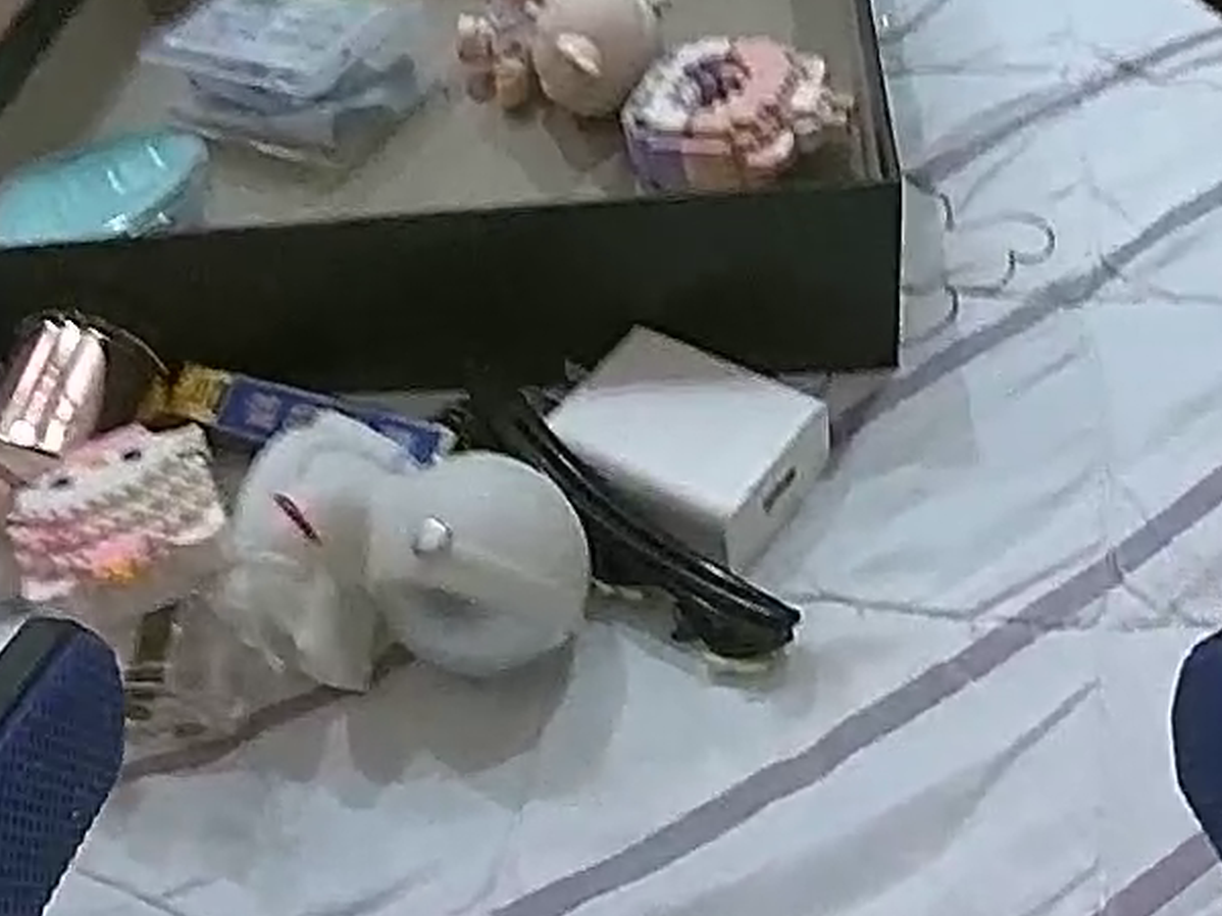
1. In standard pixel coordinates, does the white round toy at column 441, row 547 have a larger x-coordinate than the round teal lid at column 94, row 186?
Yes
2. If a scanner moves across this frame right to left, which of the white round toy at column 441, row 547 or the round teal lid at column 94, row 186 gets scanned earlier?
The white round toy
3. To bring the camera into contact with one of the round teal lid at column 94, row 186 or the white round toy at column 441, row 547, which needs more travel?
The round teal lid
